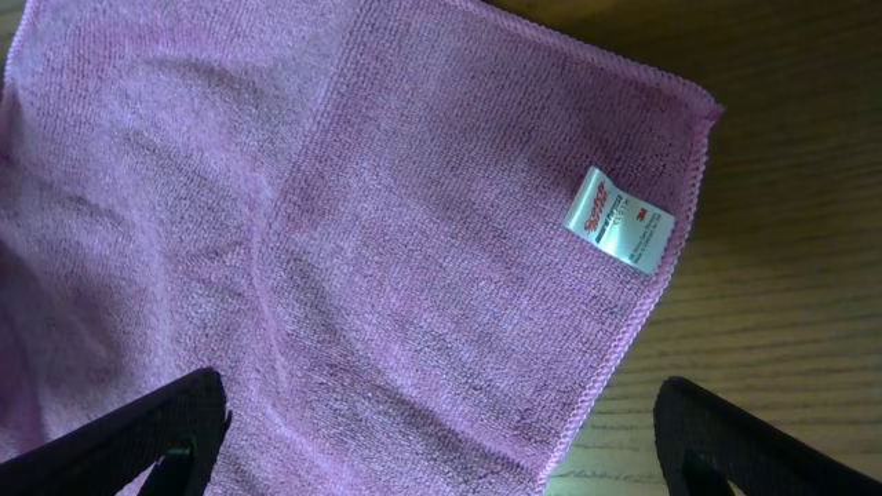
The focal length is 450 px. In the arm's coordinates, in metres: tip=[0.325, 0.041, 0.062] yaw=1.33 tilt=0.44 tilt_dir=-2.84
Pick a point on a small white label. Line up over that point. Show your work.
Small white label: pixel (613, 219)
Where the gripper would land: (483, 331)
Gap right in the picture ≈ 0.044 m
Gap up in the picture ≈ 0.042 m
Picture right, in the arm's axes = (cos(yaw), sin(yaw)) = (cos(1.33), sin(1.33)) = (0.238, 0.971)
Picture up, in the arm's axes = (-sin(yaw), cos(yaw)) = (-0.971, 0.238)
Move = gap right · picture right + gap up · picture up = 0.044 · (0.238, 0.971) + 0.042 · (-0.971, 0.238) = (-0.030, 0.053) m
Target = tip + move = (0.325, 0.041) + (-0.030, 0.053) = (0.295, 0.094) m
Length of the move = √((-0.030)² + 0.053²) = 0.061 m
Lined up before the move (within 0.02 m)? 0.061 ≥ 0.02, so no
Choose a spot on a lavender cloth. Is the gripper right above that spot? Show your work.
Lavender cloth: pixel (295, 166)
Where the gripper would land: (483, 331)
Gap right in the picture ≈ -0.076 m
Gap up in the picture ≈ 0.062 m
Picture right, in the arm's axes = (cos(yaw), sin(yaw)) = (cos(1.33), sin(1.33)) = (0.238, 0.971)
Picture up, in the arm's axes = (-sin(yaw), cos(yaw)) = (-0.971, 0.238)
Move = gap right · picture right + gap up · picture up = -0.076 · (0.238, 0.971) + 0.062 · (-0.971, 0.238) = (-0.078, -0.059) m
Target = tip + move = (0.325, 0.041) + (-0.078, -0.059) = (0.247, -0.018) m
Length of the move = √((-0.078)² + (-0.059)²) = 0.098 m
Lined up (within 0.02 m)? 0.098 ≥ 0.02, so no
